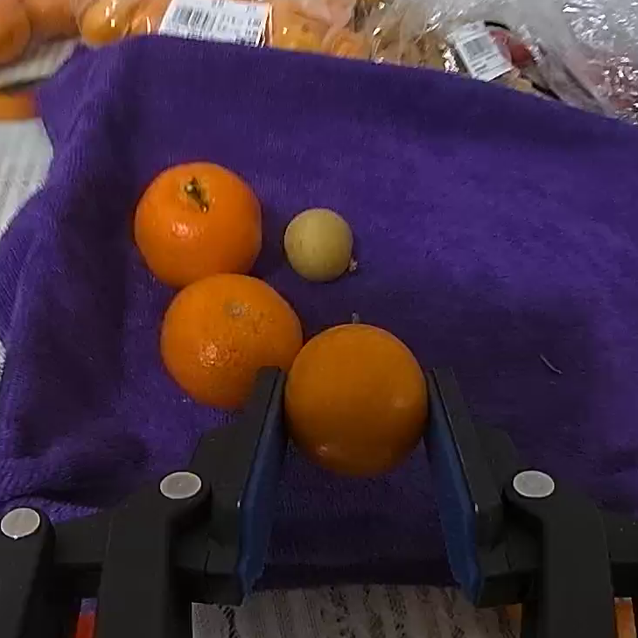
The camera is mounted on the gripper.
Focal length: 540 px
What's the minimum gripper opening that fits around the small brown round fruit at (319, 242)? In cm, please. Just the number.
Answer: 2.3
